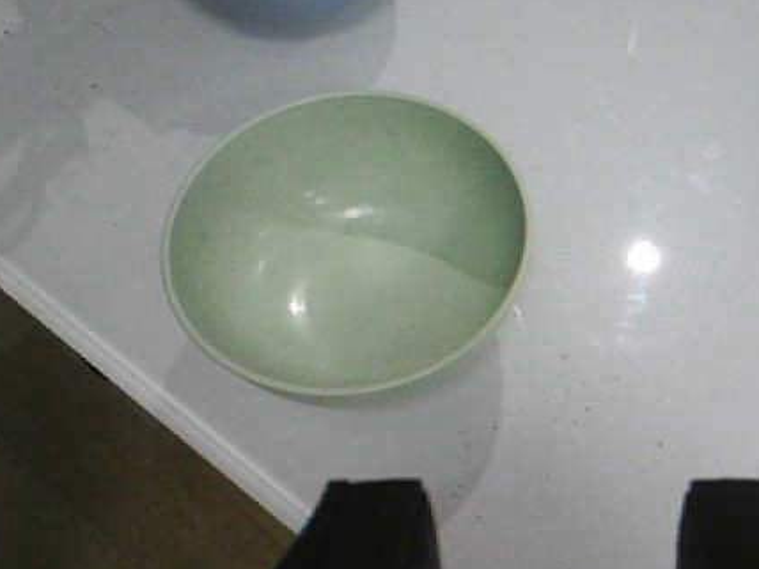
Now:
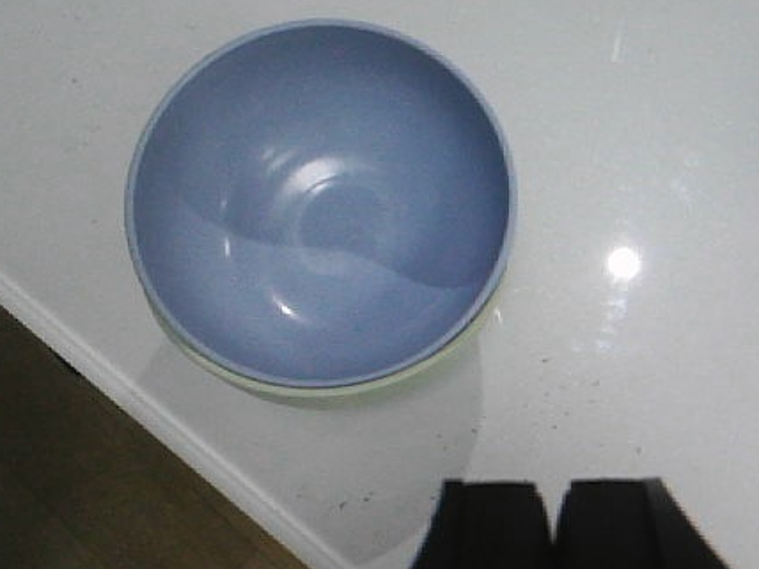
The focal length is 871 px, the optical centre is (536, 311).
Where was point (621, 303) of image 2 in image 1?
[641, 298]
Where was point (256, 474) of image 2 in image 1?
[279, 474]
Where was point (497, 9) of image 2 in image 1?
[511, 5]
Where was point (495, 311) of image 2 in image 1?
[514, 308]
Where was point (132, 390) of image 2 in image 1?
[156, 393]
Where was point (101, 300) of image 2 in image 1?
[125, 304]
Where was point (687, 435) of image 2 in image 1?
[709, 429]
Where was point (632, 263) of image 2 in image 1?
[651, 256]
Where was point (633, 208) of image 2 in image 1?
[652, 201]
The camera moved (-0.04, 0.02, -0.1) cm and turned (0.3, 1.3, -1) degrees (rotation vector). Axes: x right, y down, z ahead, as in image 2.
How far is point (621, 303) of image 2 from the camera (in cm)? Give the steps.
Match in image 1: (641, 298)
Lens distortion: small
With the camera's turn undone = (641, 298) rotated by (-0.3, -1.3, 1) degrees = (621, 304)
Disparity in y = 304 - 303 = 1 px, too small to triangulate
Estimated depth ≈ 38.3 cm
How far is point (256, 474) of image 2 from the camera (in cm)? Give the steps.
Match in image 1: (279, 474)
Lens distortion: small
With the camera's turn undone = (279, 474) rotated by (-0.3, -1.3, 1) degrees = (254, 475)
Disparity in x = 254 - 256 = -2 px, too small to triangulate
Estimated depth ≈ 33.9 cm
